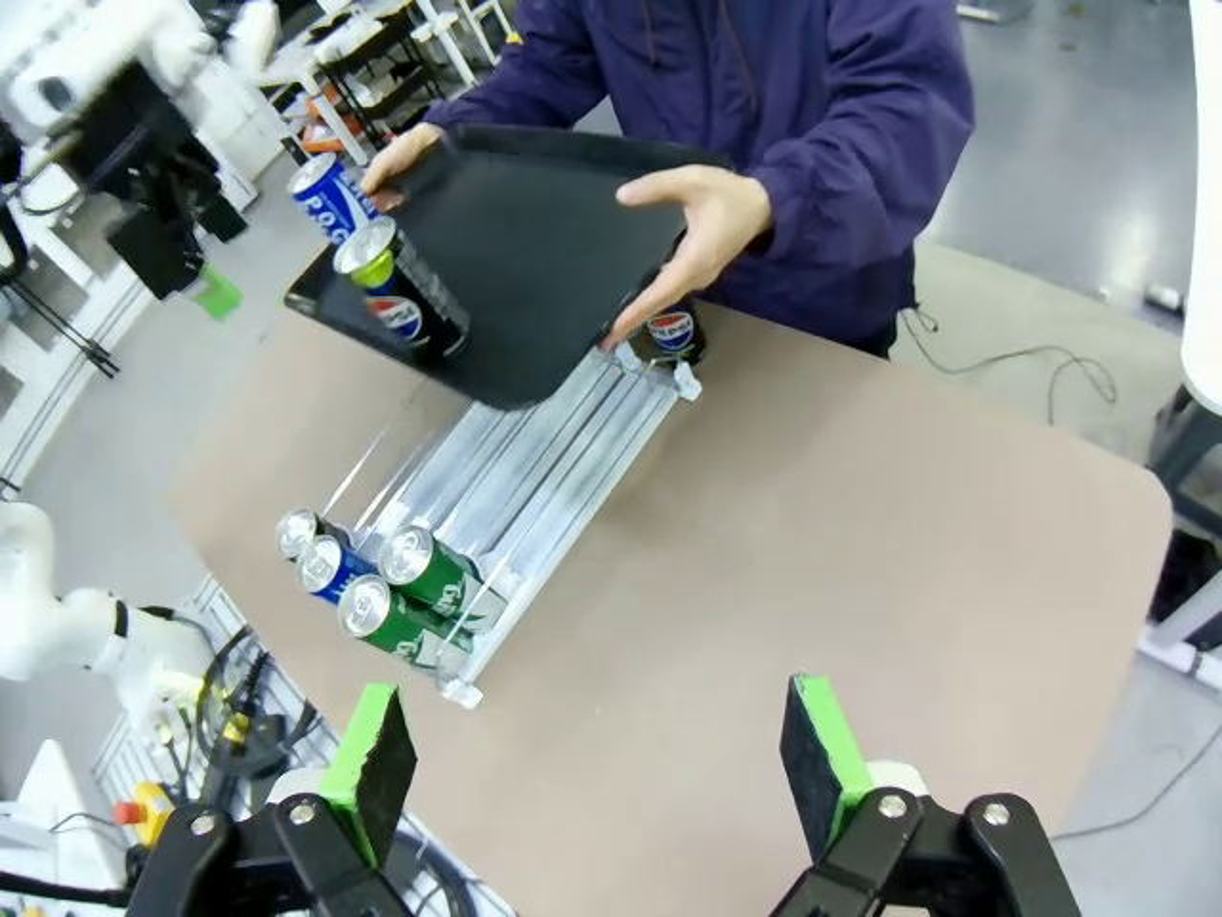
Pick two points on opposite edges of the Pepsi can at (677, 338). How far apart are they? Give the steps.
Actual size ≈ 4.5 cm
Endpoints: (659, 348), (700, 327)
Size in pixels = √((700 − 659)² + (348 − 327)²) = 46 px
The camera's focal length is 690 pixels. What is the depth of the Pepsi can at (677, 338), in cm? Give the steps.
Distance = focal length × actual size ÷ size in pixels = 690 × 4.5 ÷ 46 = 67.5 cm
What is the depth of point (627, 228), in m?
0.509
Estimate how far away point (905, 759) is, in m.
0.456
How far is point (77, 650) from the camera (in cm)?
70.4
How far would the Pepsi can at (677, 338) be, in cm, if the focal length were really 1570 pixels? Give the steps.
Distance = focal length × actual size ÷ size in pixels = 1570 × 4.5 ÷ 46 = 153.6 cm
